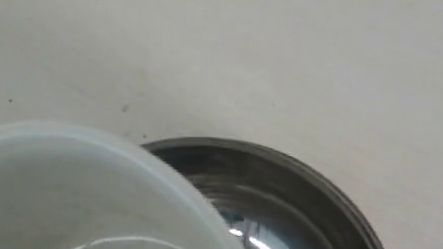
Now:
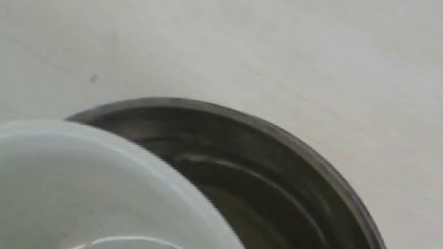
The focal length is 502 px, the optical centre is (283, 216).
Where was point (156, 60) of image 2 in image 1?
[182, 93]
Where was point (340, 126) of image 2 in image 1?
[348, 151]
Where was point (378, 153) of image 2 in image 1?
[382, 175]
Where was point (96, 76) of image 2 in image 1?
[128, 106]
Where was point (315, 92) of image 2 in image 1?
[325, 121]
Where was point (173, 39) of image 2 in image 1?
[197, 74]
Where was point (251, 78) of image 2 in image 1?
[267, 108]
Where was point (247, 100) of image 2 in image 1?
[264, 128]
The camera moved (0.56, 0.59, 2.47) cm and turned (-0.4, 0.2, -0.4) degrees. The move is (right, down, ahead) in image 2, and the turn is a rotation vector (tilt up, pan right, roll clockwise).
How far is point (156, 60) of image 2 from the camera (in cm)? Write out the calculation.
Match in image 1: (182, 93)
Lens distortion: small
Corrected for the turn = (182, 93) rotated by (0.4, -0.2, 0.4) degrees = (181, 88)
Parallax in y = 88 - 60 = 28 px
Pixels from centre = 88 - 216 = -128 px
Depth = (focal length * move down - pixels from centre * move ahead) / parallax = (502 * 0.59 - (-128) * 2.47) / 28 = (296.18 - (-316.16)) / 28 = 612.34 / 28 = 21.9 cm
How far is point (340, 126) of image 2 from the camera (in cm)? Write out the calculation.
Match in image 1: (348, 151)
Lens distortion: small
Corrected for the turn = (348, 151) rotated by (0.4, -0.2, 0.4) degrees = (347, 148)
Parallax in y = 148 - 126 = 22 px
Pixels from centre = 148 - 216 = -68 px
Depth = (focal length * move down - pixels from centre * move ahead) / parallax = (502 * 0.59 - (-68) * 2.47) / 22 = (296.18 - (-167.96)) / 22 = 464.14 / 22 = 21.1 cm
